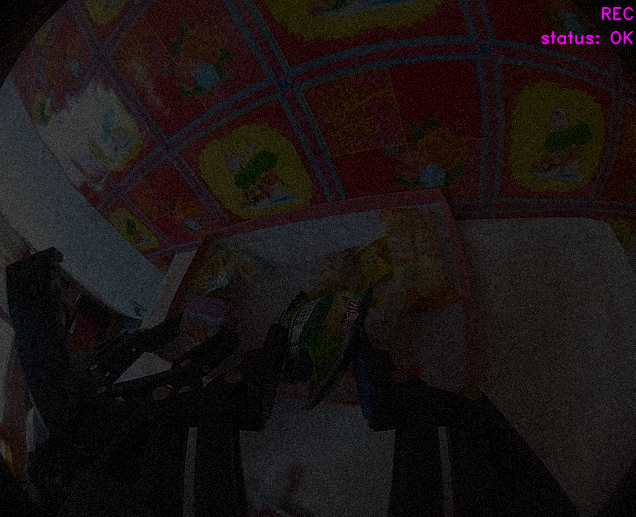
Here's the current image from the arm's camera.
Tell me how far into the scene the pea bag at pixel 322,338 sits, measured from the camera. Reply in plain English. Seen from the camera, the pea bag at pixel 322,338 lies at a depth of 9.8 cm.
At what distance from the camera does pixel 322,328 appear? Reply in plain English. The estimated depth of pixel 322,328 from the camera is 10.1 cm.
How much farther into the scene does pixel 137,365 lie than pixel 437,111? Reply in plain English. Relative to pixel 437,111, pixel 137,365 is further back by 11.6 cm.
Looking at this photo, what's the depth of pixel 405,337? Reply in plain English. The camera is separated from pixel 405,337 by 14.5 cm.
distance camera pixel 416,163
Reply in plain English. From where the picture was taken, pixel 416,163 is about 17.8 cm away.
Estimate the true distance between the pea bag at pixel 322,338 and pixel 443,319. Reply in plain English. A straight line from the pea bag at pixel 322,338 to pixel 443,319 would be 10.7 cm long.
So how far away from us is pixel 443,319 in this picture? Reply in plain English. The camera is separated from pixel 443,319 by 15.7 cm.
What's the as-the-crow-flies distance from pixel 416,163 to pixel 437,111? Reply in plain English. From pixel 416,163 to pixel 437,111 it is 5.0 cm.
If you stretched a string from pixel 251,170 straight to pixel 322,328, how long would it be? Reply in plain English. Pixel 322,328 lies at a distance from pixel 251,170 of about 18.1 cm.
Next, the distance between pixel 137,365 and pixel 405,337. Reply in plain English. The real-world distance between pixel 137,365 and pixel 405,337 is approximately 33.6 cm.
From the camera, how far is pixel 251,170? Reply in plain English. In this image, the depth of pixel 251,170 is roughly 21.9 cm.
